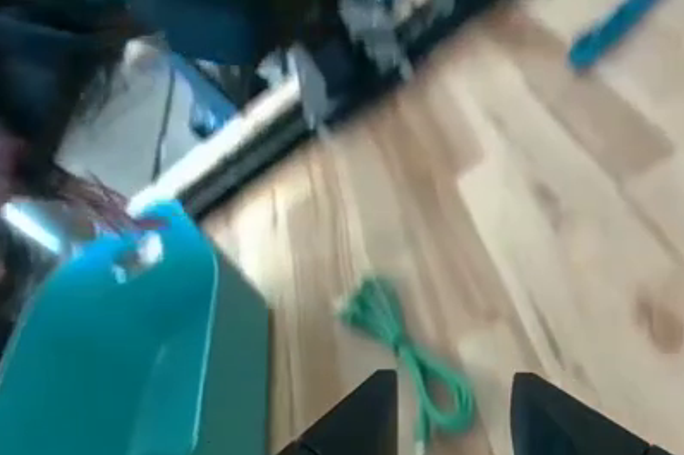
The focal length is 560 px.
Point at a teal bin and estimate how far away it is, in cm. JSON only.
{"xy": [124, 419], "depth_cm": 49.5}
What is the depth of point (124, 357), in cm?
52.0
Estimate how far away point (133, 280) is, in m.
0.494
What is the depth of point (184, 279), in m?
0.496
